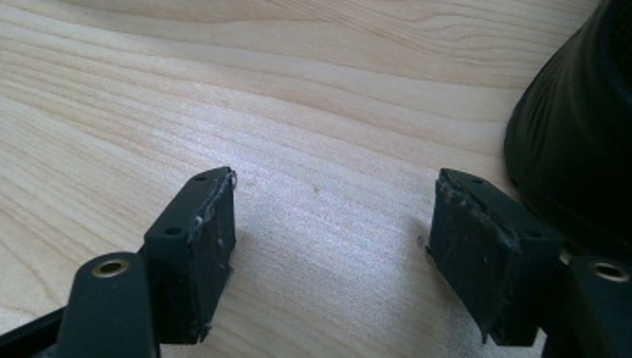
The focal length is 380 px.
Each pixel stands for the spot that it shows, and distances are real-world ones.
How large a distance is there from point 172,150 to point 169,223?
0.060 metres

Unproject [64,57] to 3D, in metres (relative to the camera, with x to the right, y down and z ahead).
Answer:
(-0.096, -0.046, 0.141)

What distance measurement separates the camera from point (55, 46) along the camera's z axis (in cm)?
14.4

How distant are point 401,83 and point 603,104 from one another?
6.4 centimetres

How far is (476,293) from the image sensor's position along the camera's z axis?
0.247 feet

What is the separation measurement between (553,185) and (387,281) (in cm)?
5.2

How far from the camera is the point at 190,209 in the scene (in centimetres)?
7.2

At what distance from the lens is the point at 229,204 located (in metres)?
0.086

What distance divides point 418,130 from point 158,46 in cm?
10.2

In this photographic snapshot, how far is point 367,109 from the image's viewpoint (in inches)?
5.21

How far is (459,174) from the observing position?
0.293ft

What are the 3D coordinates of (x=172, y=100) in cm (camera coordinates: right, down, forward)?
(-5.0, -2.7, 13.2)

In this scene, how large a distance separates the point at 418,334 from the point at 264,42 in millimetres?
114

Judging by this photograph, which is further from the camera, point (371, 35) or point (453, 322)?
point (371, 35)

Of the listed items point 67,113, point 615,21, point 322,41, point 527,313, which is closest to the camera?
point 527,313

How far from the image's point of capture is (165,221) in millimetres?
68

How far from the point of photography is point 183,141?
4.85 inches

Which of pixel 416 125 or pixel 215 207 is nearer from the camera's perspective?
pixel 215 207

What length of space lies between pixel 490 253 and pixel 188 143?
9.4cm

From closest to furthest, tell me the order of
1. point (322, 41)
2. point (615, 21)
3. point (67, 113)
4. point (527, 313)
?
point (527, 313), point (615, 21), point (67, 113), point (322, 41)

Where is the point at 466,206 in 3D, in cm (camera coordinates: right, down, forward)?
(3.0, 0.6, 7.8)

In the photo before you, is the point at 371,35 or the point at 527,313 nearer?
the point at 527,313

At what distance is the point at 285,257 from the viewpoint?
0.105 m
